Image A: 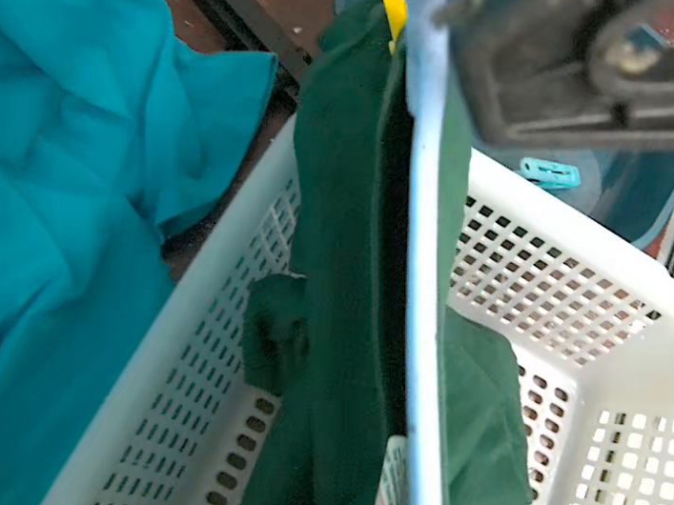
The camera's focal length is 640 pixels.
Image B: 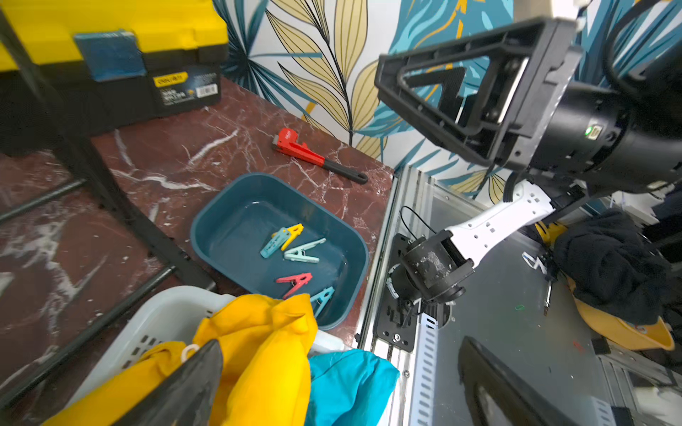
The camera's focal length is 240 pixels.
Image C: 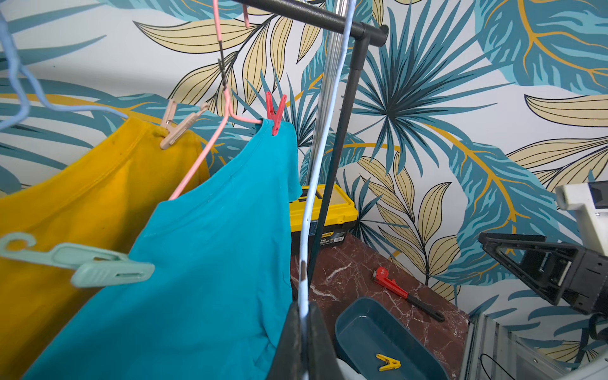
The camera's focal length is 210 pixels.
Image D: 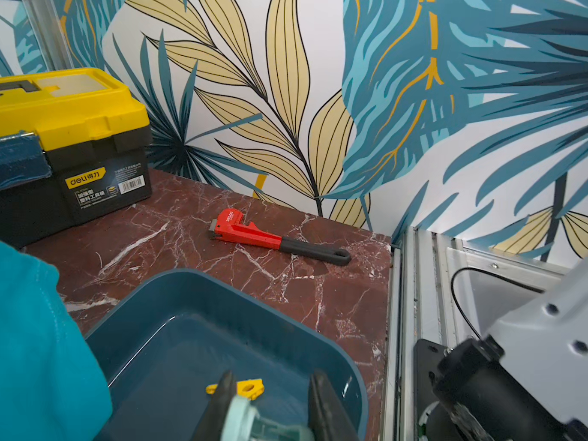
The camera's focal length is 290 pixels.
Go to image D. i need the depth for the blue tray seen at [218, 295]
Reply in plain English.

That's 31.7 cm.

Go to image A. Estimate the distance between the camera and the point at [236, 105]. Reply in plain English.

It's 38.9 cm away.

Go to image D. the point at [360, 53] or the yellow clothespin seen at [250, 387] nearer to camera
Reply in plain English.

Pretty sure it's the yellow clothespin seen at [250, 387].

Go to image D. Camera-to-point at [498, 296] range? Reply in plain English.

43.4 cm, roughly.

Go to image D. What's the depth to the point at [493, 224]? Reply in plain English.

48.9 cm from the camera.

